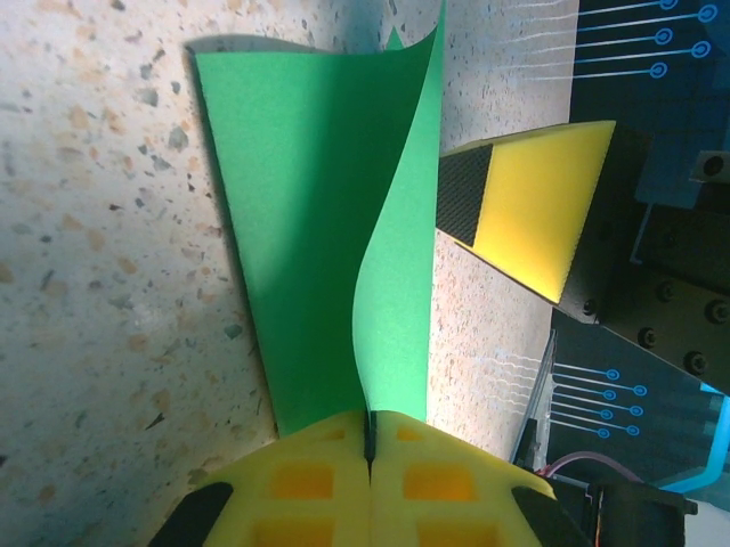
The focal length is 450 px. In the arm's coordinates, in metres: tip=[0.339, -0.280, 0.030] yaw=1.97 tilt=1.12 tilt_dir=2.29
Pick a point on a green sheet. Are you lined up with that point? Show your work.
Green sheet: pixel (325, 139)
Where the gripper would land if lowered vertically: (293, 413)
Offset right in the image ≈ 0.002 m
Offset up in the image ≈ 0.061 m
Image right, in the arm's axes = (cos(yaw), sin(yaw)) = (cos(1.97), sin(1.97)) = (-0.389, 0.921)
Image up, in the arm's axes = (-sin(yaw), cos(yaw)) = (-0.921, -0.389)
Move = offset right × image right + offset up × image up = 0.002 × (-0.389, 0.921) + 0.061 × (-0.921, -0.389) = (-0.057, -0.022) m
Goal = tip + move = (0.339, -0.280) + (-0.057, -0.022) = (0.282, -0.302) m
Length of the move = √((-0.057)² + (-0.022)²) = 0.061 m
Lined up (within 0.02 m)? 0.061 ≥ 0.02, so no
